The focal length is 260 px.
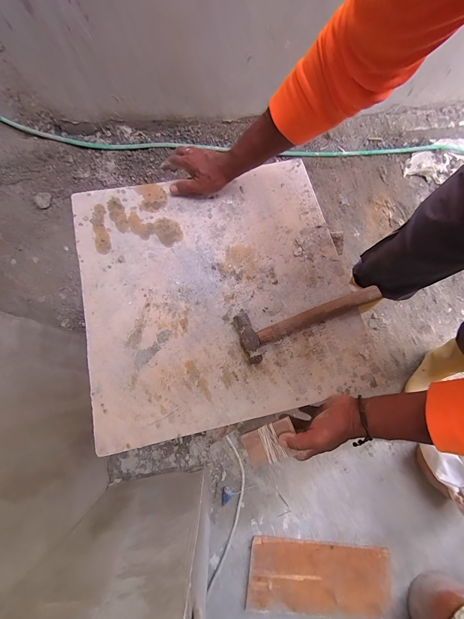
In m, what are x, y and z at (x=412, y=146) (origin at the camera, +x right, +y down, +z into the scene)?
(0.880, -0.797, 1.287)

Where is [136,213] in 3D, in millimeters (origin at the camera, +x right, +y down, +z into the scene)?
(-195, -195, 535)

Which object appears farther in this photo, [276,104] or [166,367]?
[166,367]

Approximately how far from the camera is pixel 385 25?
0.842 feet

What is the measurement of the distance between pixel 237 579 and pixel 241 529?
14.9cm

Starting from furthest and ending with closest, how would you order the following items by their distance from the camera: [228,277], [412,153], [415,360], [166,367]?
1. [412,153]
2. [415,360]
3. [228,277]
4. [166,367]

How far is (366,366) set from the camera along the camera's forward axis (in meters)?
0.468

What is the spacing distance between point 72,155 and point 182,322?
112.0cm

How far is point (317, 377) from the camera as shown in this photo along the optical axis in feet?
1.513

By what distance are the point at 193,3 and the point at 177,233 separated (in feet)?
2.590

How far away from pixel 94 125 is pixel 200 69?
0.488 meters

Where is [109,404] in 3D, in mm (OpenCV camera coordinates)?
(-203, 158, 438)

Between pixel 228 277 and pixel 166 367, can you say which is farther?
pixel 228 277

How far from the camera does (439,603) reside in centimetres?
78.2

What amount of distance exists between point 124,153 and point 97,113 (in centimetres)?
15.8

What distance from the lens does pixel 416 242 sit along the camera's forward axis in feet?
1.775

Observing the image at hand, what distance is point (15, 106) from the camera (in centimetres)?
118.4

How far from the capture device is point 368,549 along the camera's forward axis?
888 mm

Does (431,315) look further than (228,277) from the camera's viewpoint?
Yes

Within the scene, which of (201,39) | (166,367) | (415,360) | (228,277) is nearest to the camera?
(166,367)

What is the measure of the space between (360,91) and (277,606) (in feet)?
4.311

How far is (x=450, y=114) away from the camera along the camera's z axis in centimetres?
125.7

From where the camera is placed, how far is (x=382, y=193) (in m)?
1.235
